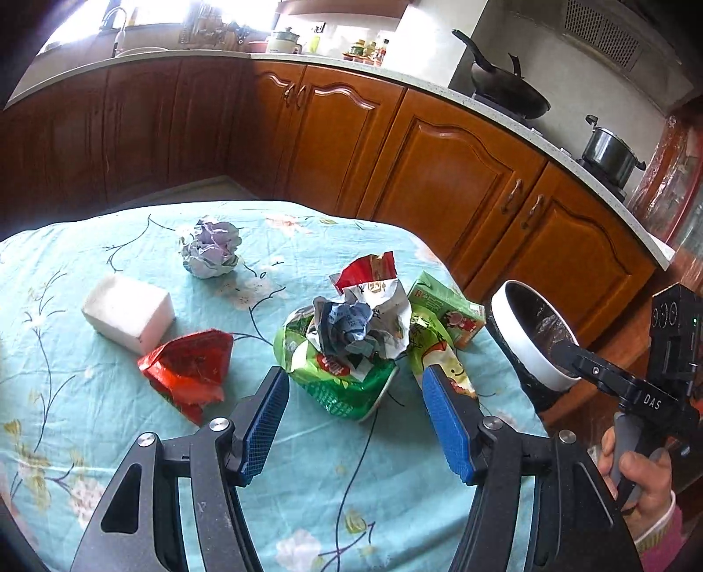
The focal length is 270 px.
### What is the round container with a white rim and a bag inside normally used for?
It is normally used for collecting trash.

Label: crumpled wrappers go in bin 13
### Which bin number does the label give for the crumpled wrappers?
Bin 13

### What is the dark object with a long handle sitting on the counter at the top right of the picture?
It is a black wok or frying pan.

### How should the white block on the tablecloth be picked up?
Grip it gently by two opposite sides so that it doesn't get dented or crumble.

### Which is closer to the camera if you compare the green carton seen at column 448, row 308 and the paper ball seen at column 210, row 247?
paper ball

